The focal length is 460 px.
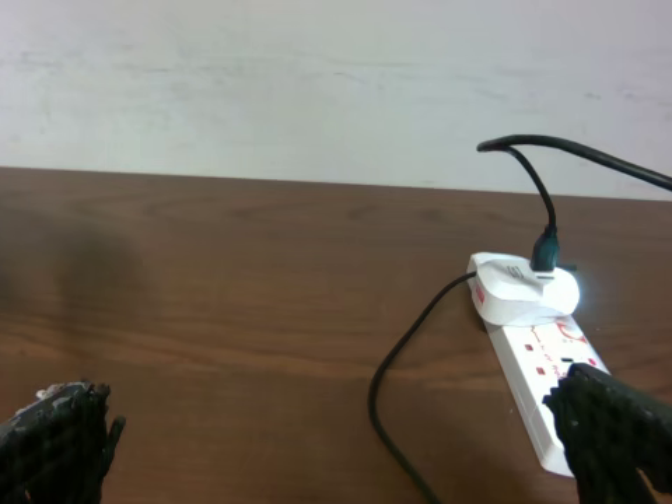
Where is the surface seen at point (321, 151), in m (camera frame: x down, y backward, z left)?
(-0.128, -0.582, 0.019)

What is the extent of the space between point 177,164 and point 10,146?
22.8cm

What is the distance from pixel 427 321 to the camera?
37.6cm

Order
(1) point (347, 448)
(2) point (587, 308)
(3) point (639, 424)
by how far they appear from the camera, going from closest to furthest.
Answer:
(3) point (639, 424) < (1) point (347, 448) < (2) point (587, 308)

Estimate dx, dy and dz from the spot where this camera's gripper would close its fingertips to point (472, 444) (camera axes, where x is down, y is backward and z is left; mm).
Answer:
(82, -183, -87)

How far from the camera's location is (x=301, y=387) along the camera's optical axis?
310 mm

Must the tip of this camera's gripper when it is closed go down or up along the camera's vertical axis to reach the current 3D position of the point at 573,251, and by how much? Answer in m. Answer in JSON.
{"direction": "up", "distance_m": 0.035}

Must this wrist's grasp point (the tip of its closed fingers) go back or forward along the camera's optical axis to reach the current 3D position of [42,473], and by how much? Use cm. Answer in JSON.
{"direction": "back", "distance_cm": 1.8}

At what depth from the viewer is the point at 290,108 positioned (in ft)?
1.817

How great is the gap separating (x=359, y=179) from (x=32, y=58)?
42.6 centimetres

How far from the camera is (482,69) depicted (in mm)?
530

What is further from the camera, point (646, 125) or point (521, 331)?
point (646, 125)

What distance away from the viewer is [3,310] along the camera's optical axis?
36.1 cm

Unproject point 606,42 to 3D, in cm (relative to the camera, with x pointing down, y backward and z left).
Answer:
(-23.3, -51.3, -30.1)

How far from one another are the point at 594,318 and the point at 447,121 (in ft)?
0.946

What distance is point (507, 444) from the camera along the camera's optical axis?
279 millimetres

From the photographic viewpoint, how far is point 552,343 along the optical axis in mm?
325

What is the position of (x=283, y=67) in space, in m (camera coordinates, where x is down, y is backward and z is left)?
(-0.216, -0.529, 0.062)

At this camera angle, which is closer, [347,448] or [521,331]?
[347,448]

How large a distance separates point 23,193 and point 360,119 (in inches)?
16.81

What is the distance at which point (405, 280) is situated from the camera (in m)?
0.423

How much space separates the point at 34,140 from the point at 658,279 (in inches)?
29.28

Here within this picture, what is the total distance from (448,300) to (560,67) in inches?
12.79

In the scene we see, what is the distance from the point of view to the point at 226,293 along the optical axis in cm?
39.4

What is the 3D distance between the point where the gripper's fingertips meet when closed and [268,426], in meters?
0.205

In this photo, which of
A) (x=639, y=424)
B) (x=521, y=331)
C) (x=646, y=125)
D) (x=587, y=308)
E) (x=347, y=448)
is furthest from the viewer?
(x=646, y=125)

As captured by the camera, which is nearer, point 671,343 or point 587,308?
point 671,343
